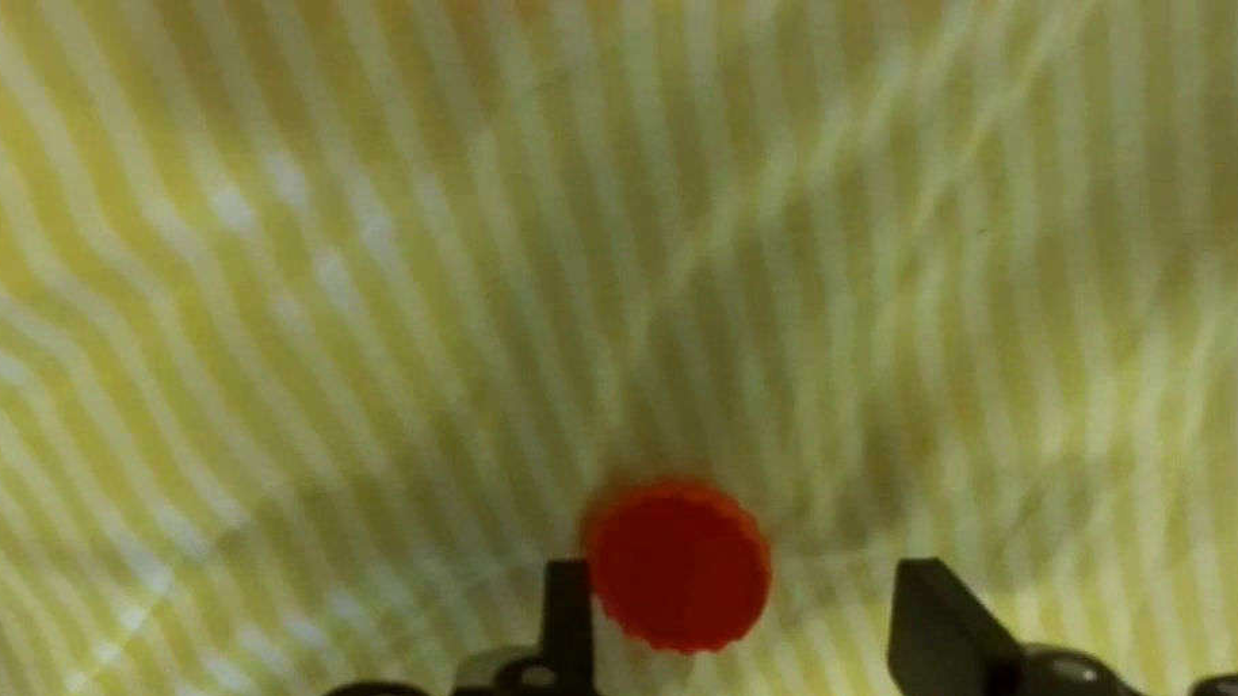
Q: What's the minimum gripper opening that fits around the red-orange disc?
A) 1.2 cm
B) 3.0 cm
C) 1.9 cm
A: B
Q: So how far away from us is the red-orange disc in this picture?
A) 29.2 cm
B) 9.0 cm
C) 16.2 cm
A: C
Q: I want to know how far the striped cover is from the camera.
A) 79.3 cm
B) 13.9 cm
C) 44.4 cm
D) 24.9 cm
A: B
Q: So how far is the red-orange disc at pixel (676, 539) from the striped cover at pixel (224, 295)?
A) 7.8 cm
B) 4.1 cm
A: A
